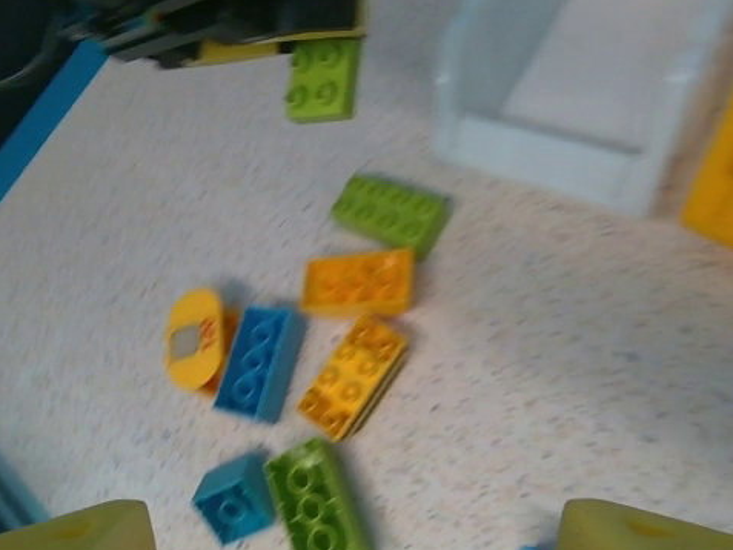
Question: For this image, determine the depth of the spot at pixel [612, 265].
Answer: 30.7 centimetres

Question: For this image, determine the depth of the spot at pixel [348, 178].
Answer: 39.5 centimetres

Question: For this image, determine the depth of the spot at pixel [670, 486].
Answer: 25.6 centimetres

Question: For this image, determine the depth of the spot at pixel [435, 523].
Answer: 28.3 centimetres

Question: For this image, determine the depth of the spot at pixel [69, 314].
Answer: 44.0 centimetres

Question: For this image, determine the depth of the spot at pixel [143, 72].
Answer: 53.6 centimetres

